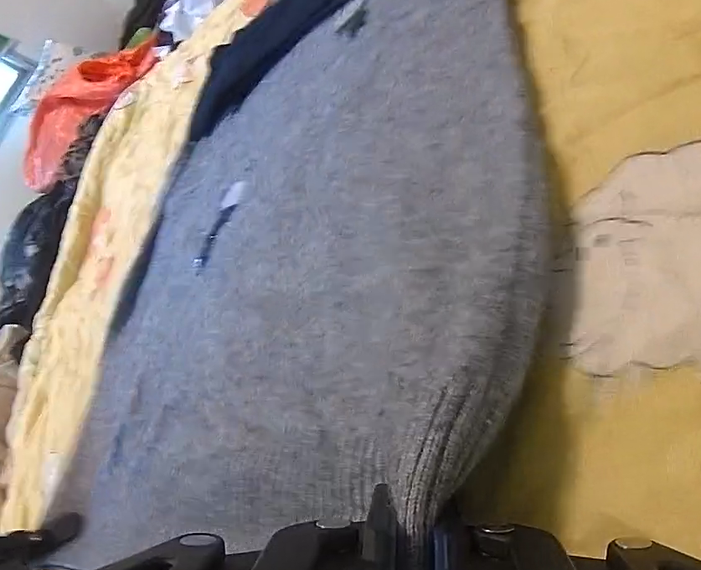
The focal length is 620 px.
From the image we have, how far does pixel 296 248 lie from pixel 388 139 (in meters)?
0.066

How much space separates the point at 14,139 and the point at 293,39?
2.384 m

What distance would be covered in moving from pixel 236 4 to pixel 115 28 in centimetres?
245.0

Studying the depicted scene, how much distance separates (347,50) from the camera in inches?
14.32

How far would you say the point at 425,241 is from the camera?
21.0cm

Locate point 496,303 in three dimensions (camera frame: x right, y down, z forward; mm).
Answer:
(38, 5, 163)

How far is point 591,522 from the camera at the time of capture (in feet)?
0.406

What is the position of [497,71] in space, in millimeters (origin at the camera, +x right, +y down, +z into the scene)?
(53, -81, 222)

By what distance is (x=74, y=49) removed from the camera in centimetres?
236.4

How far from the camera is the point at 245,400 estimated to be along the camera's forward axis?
0.867 ft

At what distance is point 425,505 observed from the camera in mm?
115

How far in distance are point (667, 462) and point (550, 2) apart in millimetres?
185

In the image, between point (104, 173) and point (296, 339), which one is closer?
point (296, 339)

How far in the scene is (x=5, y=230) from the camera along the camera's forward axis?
224.3 cm

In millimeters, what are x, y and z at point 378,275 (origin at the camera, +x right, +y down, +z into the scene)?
(10, -4, 225)

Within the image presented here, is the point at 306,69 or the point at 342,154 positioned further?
the point at 306,69

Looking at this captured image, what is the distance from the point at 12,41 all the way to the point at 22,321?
204.9cm

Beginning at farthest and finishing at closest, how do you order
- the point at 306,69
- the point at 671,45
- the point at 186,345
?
the point at 306,69 > the point at 186,345 > the point at 671,45

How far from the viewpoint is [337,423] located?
7.71 inches

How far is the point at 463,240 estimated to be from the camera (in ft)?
0.630

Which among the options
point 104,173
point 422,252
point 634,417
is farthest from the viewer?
point 104,173

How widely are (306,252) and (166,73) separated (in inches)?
30.02

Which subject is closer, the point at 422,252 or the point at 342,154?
the point at 422,252
